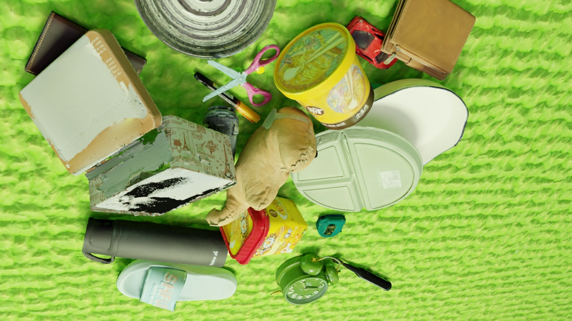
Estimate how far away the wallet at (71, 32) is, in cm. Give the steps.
Opposite edges: (43, 26), (139, 73)
Physical size across the view ~ 14.0 cm
Size in the image = sqrt((139 - 43)**2 + (73 - 26)**2) = 107 px
Focal length ~ 410 px
Depth = focal length * physical size / size in the image = 410 * 14.0 / 107 = 53.6 cm
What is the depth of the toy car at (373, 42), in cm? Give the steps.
Opposite edges: (346, 26), (396, 61)
Physical size across the view ~ 9.0 cm
Size in the image = sqrt((396 - 346)**2 + (61 - 26)**2) = 61 px
Depth = focal length * physical size / size in the image = 410 * 9.0 / 61 = 60.5 cm
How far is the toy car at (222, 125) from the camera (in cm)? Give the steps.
Opposite edges: (204, 116), (235, 153)
Physical size across the view ~ 7.6 cm
Size in the image = sqrt((235 - 204)**2 + (153 - 116)**2) = 48 px
Depth = focal length * physical size / size in the image = 410 * 7.6 / 48 = 64.9 cm
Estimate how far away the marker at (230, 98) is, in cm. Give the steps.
Opposite edges: (195, 73), (258, 121)
Physical size across the view ~ 12.0 cm
Size in the image = sqrt((258 - 195)**2 + (121 - 73)**2) = 79 px
Depth = focal length * physical size / size in the image = 410 * 12.0 / 79 = 62.3 cm
